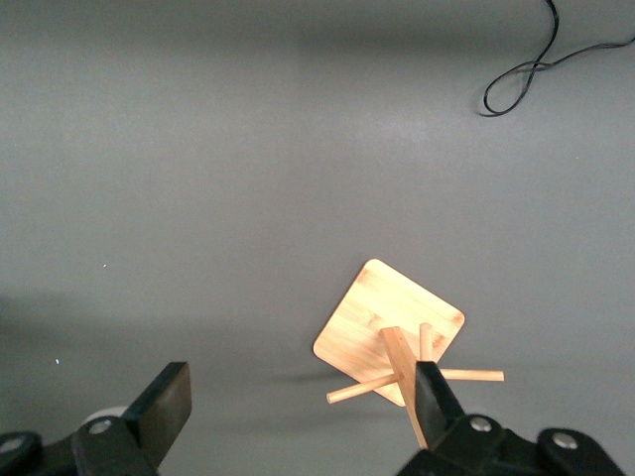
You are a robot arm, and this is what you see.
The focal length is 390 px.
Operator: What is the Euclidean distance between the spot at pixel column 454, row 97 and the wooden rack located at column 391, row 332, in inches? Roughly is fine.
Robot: I get 13 in.
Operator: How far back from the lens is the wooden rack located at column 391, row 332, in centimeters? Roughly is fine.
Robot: Maybe 52 cm.
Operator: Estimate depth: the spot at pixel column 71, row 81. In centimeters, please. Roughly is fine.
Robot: That's 52 cm.
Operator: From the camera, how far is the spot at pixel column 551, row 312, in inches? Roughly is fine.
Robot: 21 in, roughly.
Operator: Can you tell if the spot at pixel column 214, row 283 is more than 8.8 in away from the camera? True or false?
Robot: true
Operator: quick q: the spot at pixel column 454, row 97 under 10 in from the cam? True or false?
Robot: false
